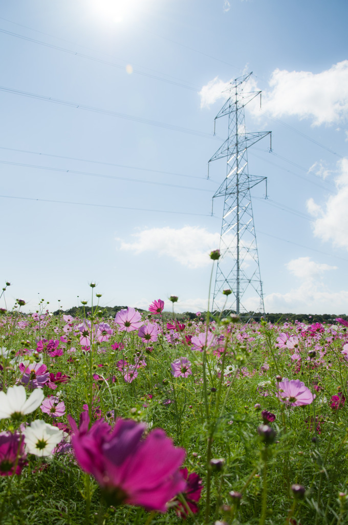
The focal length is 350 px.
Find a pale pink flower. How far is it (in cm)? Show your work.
Location: (295, 392)
Edges: (278, 386), (312, 399)
Span in pixels = sqrt((312 - 278)**2 + (399 - 386)**2) = 36 px
True span ~ 6.9 cm
Distance = focal length * true span / span in pixels = 350 * 6.9 / 36 = 67.1 cm
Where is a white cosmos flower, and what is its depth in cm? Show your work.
Location: (41, 438)
Edges: (24, 440), (63, 435)
Span in pixels = sqrt((63 - 24)**2 + (440 - 435)**2) = 39 px
True span ~ 5.5 cm
Distance = focal length * true span / span in pixels = 350 * 5.5 / 39 = 49.4 cm
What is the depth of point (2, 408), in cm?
43.6
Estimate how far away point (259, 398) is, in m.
0.93
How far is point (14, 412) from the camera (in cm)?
44.3
